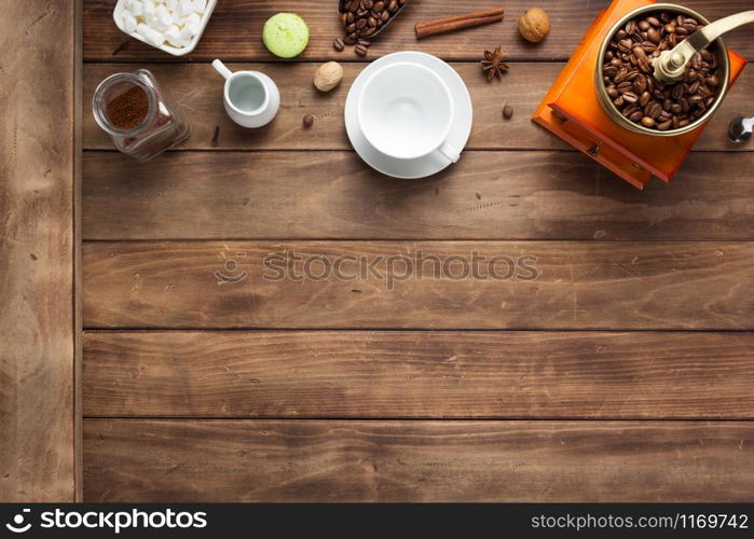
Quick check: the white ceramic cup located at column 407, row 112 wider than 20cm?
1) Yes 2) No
2
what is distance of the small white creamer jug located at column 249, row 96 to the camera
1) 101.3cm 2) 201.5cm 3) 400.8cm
1
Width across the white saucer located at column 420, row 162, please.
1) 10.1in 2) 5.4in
2
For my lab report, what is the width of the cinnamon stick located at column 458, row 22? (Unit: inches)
0.6in
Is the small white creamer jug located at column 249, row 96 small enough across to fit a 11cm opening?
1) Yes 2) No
1
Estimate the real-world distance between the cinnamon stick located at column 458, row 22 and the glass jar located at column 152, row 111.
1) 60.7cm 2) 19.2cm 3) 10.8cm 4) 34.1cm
4
